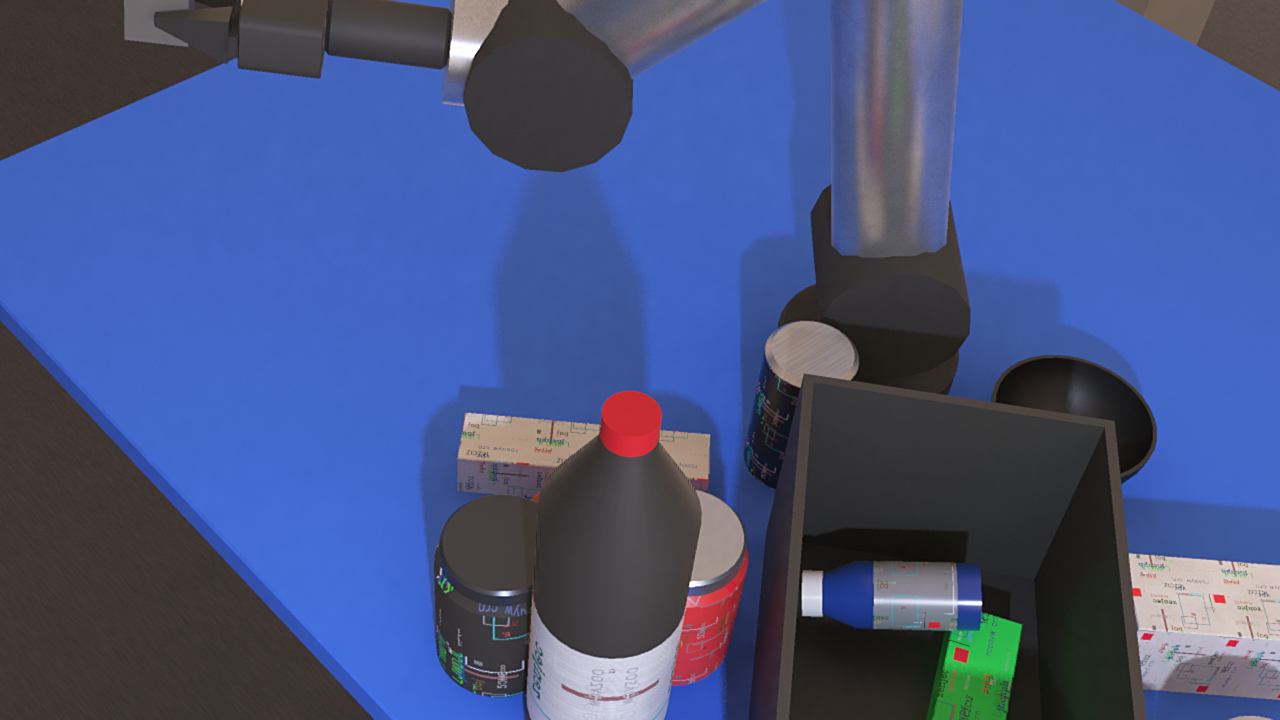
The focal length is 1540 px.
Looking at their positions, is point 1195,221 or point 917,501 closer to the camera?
point 917,501

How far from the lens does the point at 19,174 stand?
1.31m

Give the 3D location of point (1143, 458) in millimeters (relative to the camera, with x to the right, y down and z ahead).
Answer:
(372, 73, 1140)

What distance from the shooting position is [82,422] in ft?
7.39

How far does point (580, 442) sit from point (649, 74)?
1.638 ft

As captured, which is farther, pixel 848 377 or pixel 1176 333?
pixel 1176 333

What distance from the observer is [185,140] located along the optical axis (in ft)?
4.44

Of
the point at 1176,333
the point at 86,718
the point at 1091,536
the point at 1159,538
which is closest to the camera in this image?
the point at 1091,536

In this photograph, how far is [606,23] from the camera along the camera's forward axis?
973 millimetres

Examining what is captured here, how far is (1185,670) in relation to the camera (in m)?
1.03

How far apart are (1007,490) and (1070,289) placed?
0.34 m

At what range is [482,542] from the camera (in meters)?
0.94

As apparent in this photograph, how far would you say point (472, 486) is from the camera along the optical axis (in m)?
1.11

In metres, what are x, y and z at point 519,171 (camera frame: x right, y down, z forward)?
(-0.106, -0.167, 1.364)

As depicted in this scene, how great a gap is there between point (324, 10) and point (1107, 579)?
1.972 feet

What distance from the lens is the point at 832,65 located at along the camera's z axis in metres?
1.01

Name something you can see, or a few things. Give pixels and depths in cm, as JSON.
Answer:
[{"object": "bottle", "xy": [897, 595], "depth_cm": 99.8}]

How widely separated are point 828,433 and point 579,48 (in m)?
0.30
